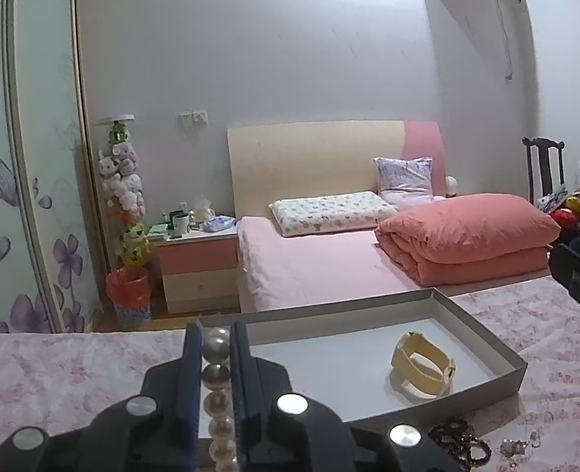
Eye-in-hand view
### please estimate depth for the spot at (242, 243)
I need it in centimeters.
Somewhere near 190.8 centimeters.

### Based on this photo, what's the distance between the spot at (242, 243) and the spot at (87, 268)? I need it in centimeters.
About 92.7 centimeters.

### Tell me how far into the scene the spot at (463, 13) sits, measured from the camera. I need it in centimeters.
232.5 centimeters from the camera.

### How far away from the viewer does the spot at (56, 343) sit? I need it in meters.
It's about 0.420 meters away.

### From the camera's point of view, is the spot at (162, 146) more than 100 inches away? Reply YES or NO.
NO

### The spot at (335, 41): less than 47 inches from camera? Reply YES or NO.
NO

